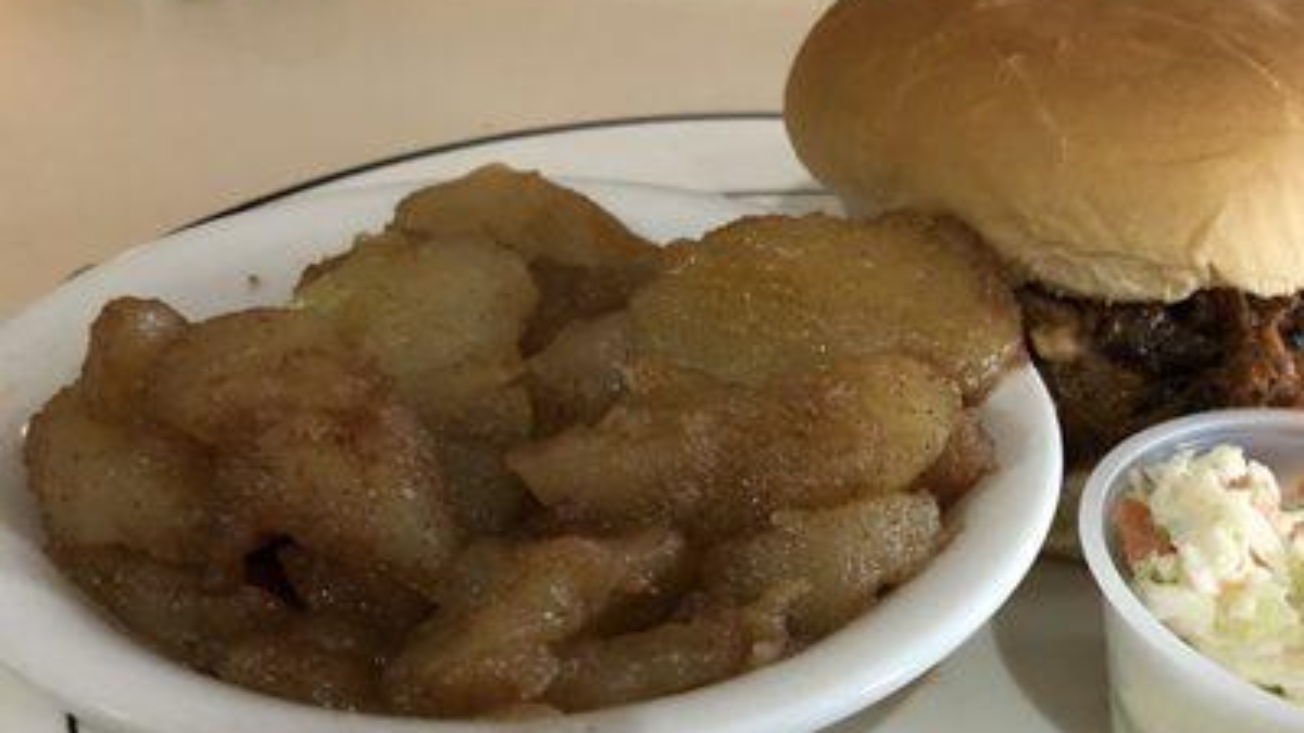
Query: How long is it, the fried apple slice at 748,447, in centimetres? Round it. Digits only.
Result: 5
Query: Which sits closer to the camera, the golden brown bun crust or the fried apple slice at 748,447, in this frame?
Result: fried apple slice
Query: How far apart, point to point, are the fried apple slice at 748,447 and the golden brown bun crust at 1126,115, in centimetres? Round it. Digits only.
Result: 9
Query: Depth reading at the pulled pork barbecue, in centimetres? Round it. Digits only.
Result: 37
